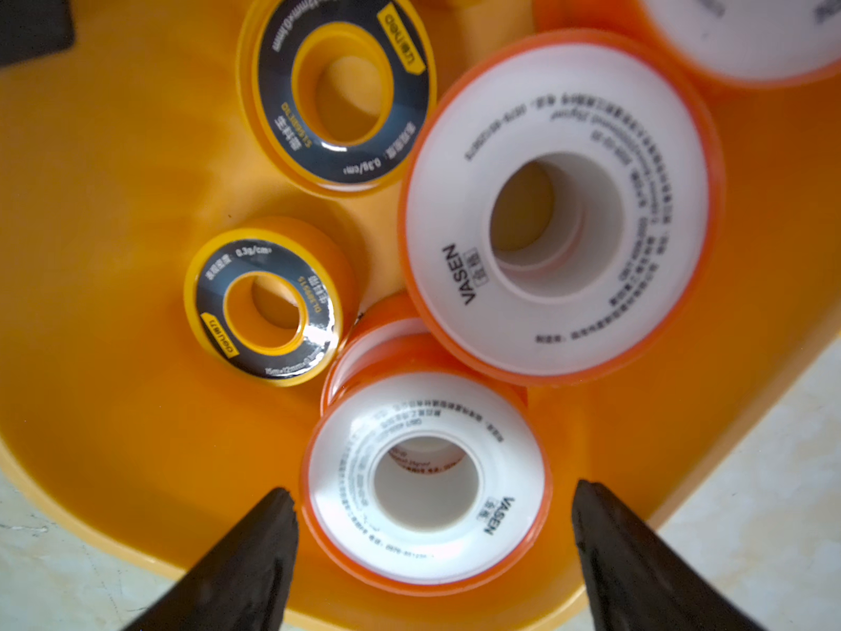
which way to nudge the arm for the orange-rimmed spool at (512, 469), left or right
Right
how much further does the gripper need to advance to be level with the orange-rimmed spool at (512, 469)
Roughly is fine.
1 cm
